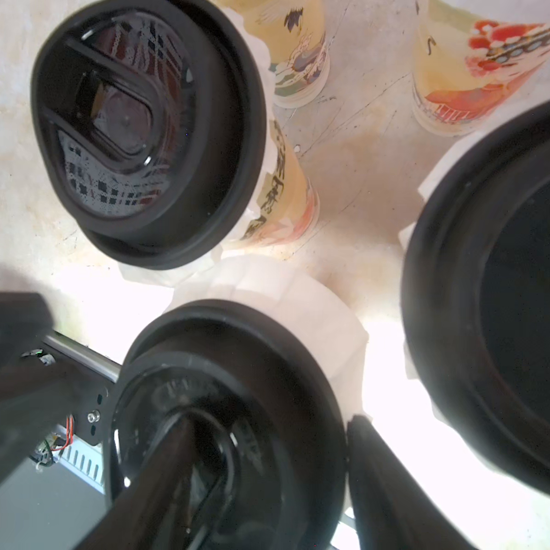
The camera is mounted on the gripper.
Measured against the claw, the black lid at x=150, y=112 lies left.
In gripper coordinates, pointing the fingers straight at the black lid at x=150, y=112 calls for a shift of 3.9 cm left and 8.6 cm up.
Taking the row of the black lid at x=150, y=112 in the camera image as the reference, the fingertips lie below it.
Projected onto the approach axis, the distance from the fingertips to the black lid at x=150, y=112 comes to 4.6 cm.
